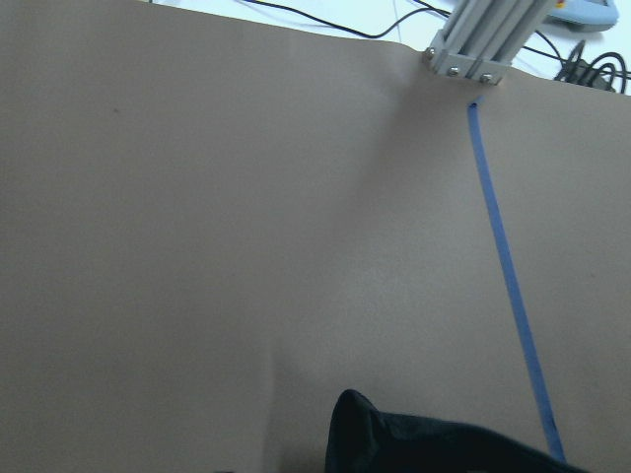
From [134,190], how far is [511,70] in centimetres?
32.5

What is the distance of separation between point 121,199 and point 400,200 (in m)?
0.17

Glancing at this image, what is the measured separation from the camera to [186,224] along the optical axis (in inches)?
10.25

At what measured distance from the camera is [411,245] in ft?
0.95

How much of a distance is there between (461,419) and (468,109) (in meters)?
0.24

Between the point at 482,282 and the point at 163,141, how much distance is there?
218 millimetres

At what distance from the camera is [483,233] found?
1.013 feet

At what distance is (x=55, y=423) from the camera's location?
20.0cm

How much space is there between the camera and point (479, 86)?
0.38 meters

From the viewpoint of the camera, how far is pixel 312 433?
22.2 cm

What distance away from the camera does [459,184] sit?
0.33 meters

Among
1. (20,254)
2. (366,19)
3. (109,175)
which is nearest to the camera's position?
(20,254)

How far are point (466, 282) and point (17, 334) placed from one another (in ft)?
0.81

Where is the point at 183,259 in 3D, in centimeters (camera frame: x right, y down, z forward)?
(-7.2, 1.1, 25.0)

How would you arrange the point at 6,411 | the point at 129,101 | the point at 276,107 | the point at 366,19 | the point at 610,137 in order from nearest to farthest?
the point at 6,411 < the point at 129,101 < the point at 276,107 < the point at 610,137 < the point at 366,19

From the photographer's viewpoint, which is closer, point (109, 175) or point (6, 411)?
point (6, 411)

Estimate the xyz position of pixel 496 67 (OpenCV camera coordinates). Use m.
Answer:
(0.145, -0.138, 0.369)

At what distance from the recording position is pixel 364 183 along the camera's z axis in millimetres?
305

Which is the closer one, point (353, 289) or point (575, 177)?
point (353, 289)

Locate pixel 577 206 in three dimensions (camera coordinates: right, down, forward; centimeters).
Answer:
(19.5, -2.4, 34.1)

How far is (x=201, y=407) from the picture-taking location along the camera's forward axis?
217 mm

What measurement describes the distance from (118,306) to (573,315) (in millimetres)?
272

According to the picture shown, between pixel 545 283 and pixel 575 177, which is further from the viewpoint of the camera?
pixel 575 177
